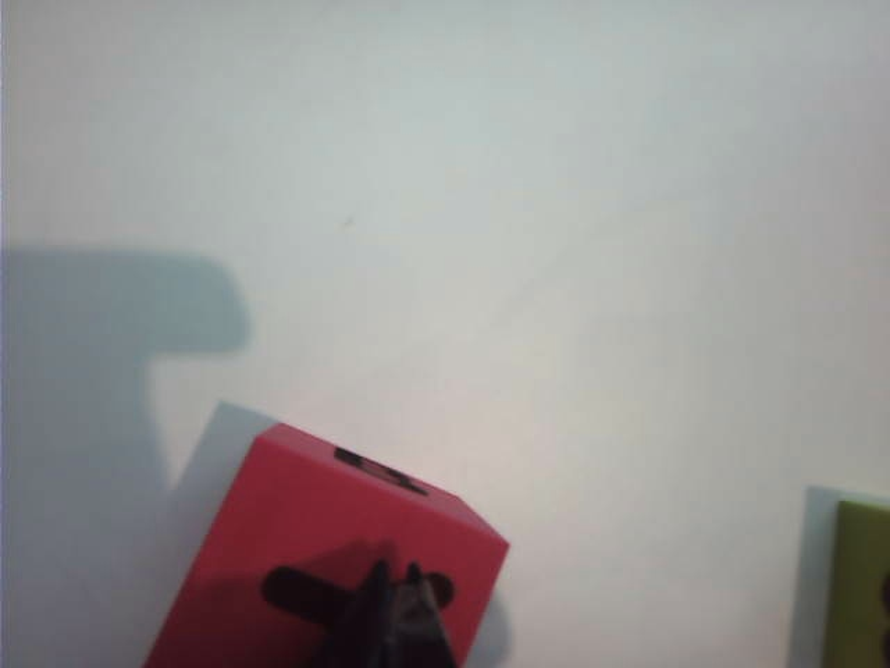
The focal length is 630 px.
| lateral correction for the red block at (x=310, y=507) | left 0.7 inches |
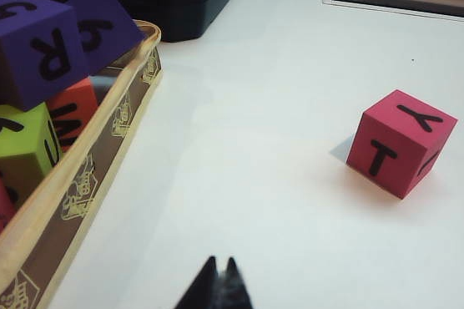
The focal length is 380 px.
| lateral correction for the lime green block at (x=21, y=144) | left 4.8 inches |
